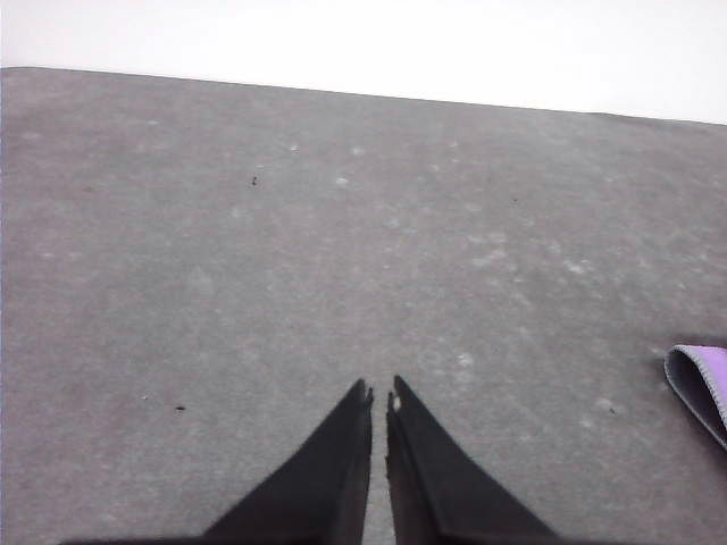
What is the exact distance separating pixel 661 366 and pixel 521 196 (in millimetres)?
221

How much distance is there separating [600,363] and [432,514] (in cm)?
26.7

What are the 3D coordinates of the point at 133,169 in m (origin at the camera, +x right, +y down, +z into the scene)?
(-0.211, -0.088, 0.447)

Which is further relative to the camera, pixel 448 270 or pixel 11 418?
pixel 448 270

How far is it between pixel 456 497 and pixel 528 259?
34.1 centimetres

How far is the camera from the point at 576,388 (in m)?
0.29

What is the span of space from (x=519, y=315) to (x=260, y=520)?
29.0cm

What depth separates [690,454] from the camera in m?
0.26

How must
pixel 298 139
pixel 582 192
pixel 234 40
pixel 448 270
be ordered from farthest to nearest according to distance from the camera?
1. pixel 234 40
2. pixel 298 139
3. pixel 582 192
4. pixel 448 270

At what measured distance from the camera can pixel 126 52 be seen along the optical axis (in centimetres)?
65.1

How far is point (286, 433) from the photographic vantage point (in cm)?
24.4

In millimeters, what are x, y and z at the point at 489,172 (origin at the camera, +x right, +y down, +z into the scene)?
(114, -103, 533)

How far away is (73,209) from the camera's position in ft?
1.26

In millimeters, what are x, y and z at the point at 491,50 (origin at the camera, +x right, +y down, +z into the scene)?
(149, -292, 685)

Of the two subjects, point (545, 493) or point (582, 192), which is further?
point (582, 192)

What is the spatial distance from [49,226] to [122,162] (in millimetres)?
113

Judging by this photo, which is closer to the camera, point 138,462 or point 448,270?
point 138,462

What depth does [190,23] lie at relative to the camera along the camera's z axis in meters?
0.64

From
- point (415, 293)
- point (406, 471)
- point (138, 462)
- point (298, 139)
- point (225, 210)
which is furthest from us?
point (298, 139)

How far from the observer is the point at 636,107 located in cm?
74.5

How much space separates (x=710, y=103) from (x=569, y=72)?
226 millimetres

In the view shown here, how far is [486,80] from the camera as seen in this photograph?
706 millimetres

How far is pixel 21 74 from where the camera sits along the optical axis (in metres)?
0.62
